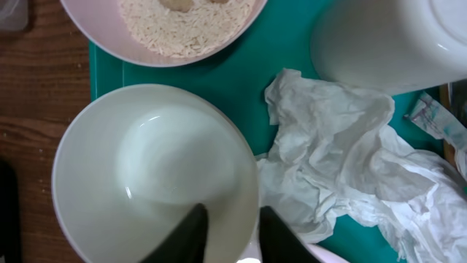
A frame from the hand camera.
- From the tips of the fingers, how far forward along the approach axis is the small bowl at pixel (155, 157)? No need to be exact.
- 6 centimeters
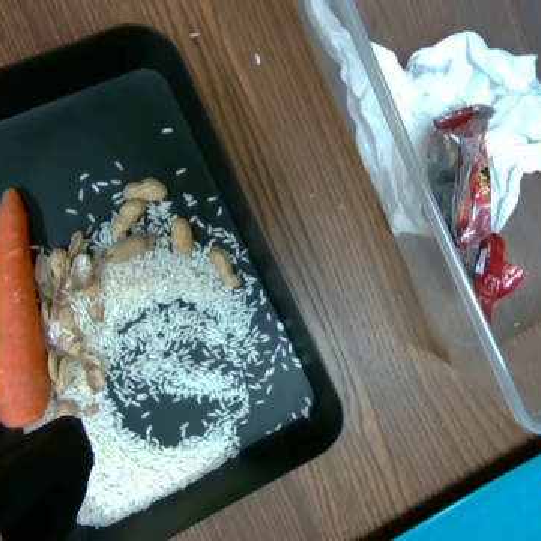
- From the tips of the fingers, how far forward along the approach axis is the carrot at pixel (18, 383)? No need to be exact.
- 14 centimeters
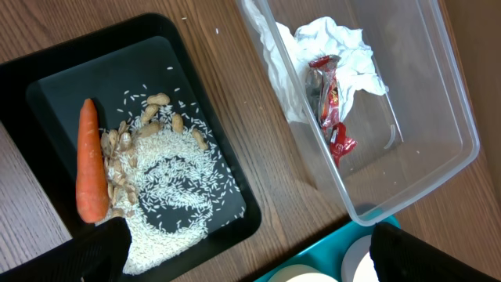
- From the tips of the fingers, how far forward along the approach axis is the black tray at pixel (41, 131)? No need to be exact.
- 18 centimeters
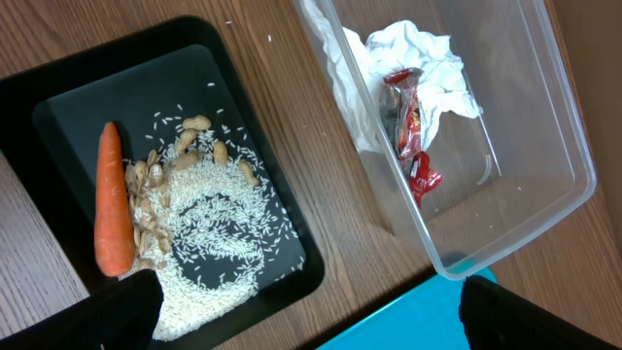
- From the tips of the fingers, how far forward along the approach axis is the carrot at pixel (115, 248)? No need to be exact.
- 14 centimeters
